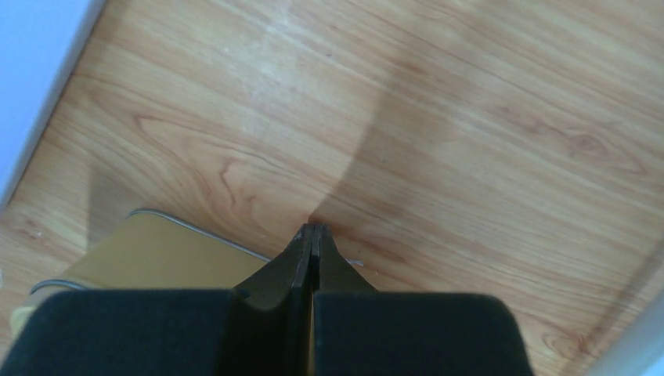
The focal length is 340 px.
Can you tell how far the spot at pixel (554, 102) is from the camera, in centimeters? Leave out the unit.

11

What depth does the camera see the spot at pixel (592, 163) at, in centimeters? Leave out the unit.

11

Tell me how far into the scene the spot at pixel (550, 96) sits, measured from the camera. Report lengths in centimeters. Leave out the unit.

11

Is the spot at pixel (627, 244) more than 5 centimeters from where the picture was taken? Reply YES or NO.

YES.

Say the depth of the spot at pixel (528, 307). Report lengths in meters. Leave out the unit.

0.15

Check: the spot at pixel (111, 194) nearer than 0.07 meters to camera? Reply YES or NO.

NO.

